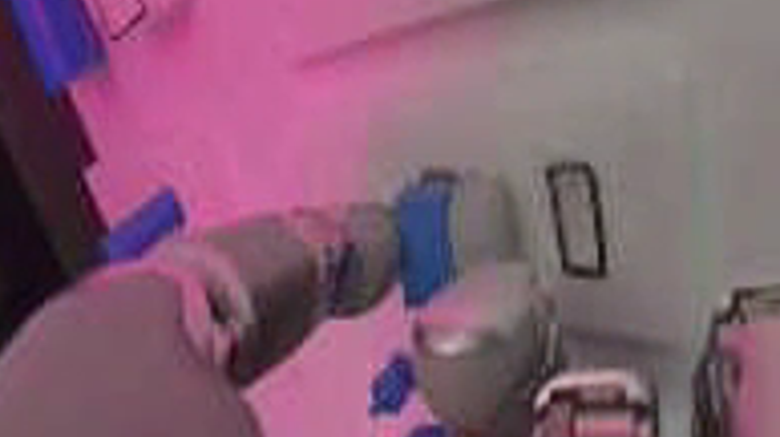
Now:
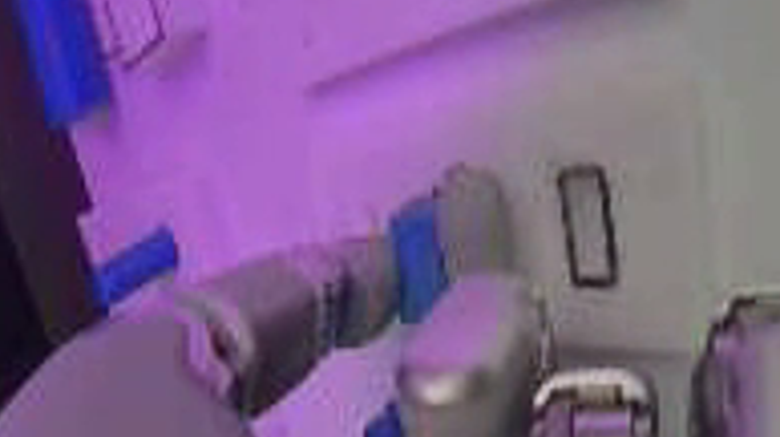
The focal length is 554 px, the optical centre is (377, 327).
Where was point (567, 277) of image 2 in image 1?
[559, 265]
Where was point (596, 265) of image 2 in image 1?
[587, 255]
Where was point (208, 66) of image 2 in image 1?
[195, 36]
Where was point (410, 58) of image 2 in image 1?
[397, 37]
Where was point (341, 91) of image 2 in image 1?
[330, 65]
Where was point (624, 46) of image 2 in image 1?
[618, 38]
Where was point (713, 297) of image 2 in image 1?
[710, 289]
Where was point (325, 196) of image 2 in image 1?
[322, 165]
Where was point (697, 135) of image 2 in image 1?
[694, 133]
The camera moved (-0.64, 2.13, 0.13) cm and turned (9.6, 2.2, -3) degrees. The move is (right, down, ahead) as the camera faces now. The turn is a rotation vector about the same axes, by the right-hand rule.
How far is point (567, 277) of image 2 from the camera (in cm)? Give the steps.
Match in image 1: (559, 265)
Lens distortion: too large to triangulate
Depth ~ 13.1 cm
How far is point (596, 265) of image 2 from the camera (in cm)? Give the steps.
Match in image 1: (587, 255)
Lens distortion: too large to triangulate
Depth ~ 12.5 cm
